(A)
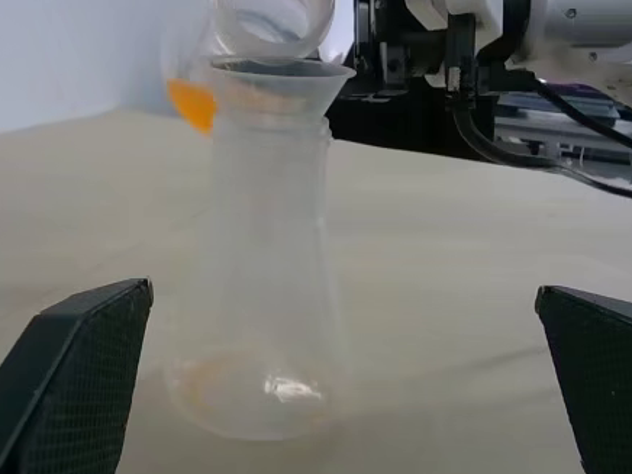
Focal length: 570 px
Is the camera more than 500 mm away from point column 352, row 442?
No.
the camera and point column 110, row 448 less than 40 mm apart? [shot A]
No.
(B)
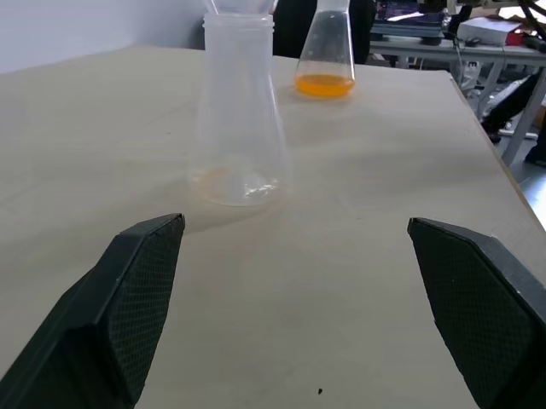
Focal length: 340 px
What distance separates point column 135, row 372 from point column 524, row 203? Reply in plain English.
They're about 336 mm apart.
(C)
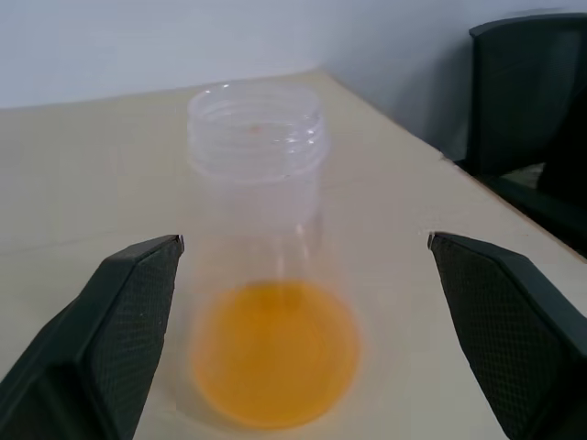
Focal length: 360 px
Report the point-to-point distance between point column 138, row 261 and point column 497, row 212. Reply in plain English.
Straight line: 341 mm.
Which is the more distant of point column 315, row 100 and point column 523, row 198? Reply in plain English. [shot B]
Point column 315, row 100 is more distant.
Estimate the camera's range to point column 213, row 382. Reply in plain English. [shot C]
The depth is 201 mm.
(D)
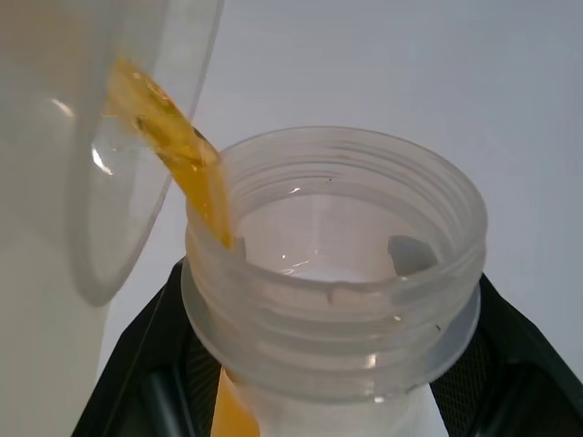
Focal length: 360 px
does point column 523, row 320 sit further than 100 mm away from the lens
No.
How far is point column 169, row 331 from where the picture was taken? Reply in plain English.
65 mm.
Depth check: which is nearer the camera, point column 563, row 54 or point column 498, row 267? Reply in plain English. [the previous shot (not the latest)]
I'd say point column 498, row 267.
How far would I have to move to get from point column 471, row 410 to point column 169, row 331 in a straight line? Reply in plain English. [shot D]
It's about 59 mm.
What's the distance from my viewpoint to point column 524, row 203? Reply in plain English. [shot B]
Its depth is about 291 mm.
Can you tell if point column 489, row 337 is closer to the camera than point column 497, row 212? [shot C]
Yes.
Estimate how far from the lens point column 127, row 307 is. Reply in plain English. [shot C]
I'd say 66 mm.
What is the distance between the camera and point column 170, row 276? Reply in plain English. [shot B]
Roughly 91 mm from the viewpoint.
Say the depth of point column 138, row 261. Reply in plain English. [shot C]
Looks like 74 mm.
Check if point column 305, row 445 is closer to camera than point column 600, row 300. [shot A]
No.
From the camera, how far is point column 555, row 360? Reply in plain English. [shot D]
Roughly 64 mm from the viewpoint.
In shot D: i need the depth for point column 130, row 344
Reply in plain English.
Looks like 65 mm.
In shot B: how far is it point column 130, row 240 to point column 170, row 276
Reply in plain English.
I'd say 21 mm.
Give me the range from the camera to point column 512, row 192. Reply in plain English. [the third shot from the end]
Around 305 mm.
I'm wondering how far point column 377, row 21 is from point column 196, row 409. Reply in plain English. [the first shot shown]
~180 mm
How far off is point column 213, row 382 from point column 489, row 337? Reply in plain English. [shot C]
It's about 167 mm.
